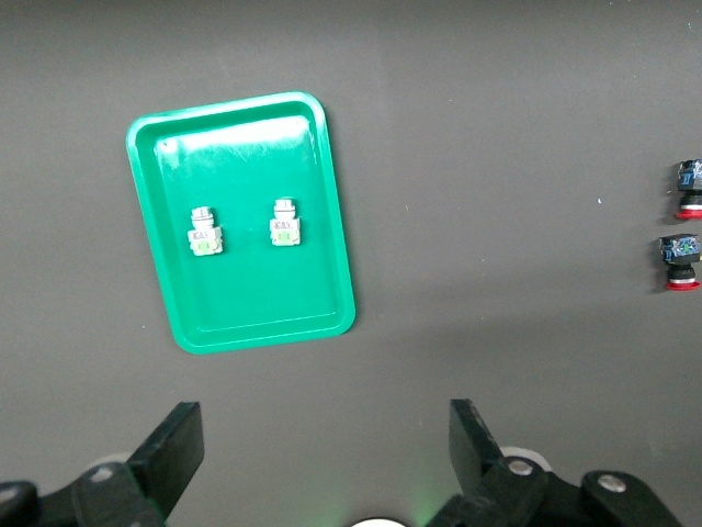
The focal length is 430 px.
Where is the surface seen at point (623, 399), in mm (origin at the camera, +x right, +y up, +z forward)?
(414, -201, 648)

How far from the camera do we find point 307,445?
0.672 metres

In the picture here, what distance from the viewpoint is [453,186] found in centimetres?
58.5

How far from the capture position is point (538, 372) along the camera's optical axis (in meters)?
0.641

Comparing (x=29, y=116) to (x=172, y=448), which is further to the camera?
(x=29, y=116)

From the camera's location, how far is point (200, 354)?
2.016ft

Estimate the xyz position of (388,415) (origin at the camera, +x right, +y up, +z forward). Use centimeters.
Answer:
(5.4, -22.9, 65.9)

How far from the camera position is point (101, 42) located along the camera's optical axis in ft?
1.810

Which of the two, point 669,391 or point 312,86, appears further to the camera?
point 669,391

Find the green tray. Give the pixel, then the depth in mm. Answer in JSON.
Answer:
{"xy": [252, 296], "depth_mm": 621}

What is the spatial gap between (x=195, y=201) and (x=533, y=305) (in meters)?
0.507

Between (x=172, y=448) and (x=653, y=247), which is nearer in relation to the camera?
(x=172, y=448)

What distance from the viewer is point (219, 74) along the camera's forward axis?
0.558m

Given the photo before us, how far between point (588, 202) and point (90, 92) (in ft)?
2.280

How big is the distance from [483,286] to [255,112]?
0.395m

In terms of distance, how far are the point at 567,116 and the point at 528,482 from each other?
1.911 ft

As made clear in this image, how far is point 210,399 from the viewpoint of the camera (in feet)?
2.156

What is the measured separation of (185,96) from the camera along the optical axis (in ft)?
1.853
